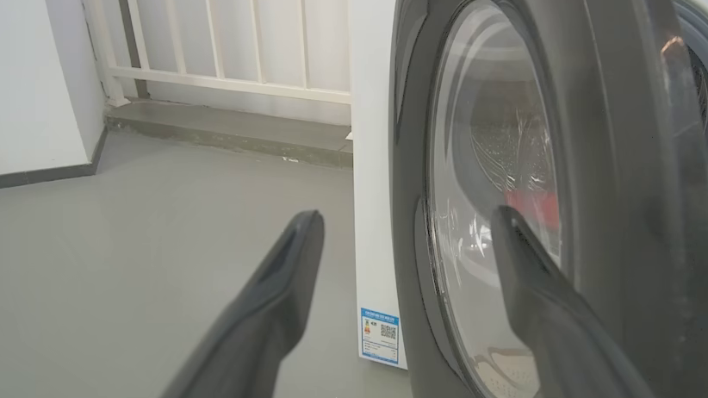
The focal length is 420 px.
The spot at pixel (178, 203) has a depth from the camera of 1377 mm.
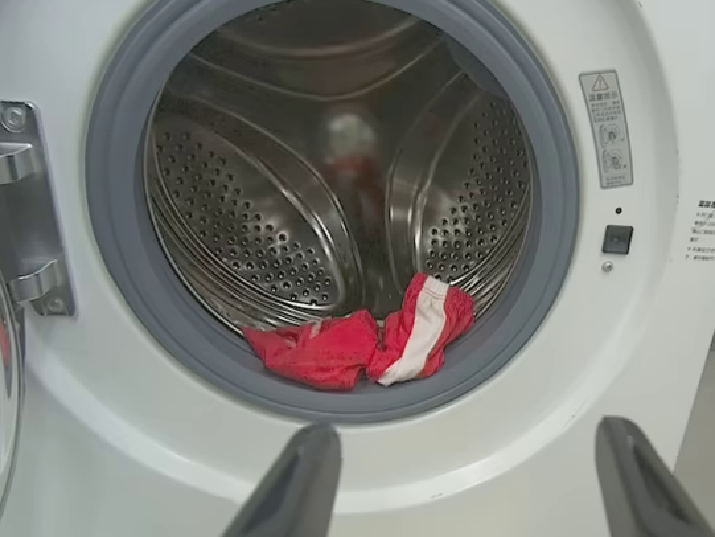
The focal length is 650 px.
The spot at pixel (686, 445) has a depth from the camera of 992 mm.
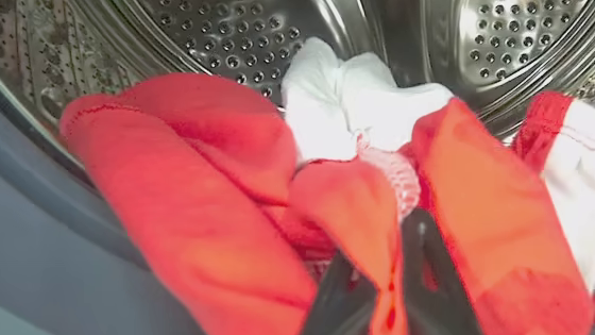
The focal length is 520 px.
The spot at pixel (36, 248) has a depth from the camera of 201 mm.
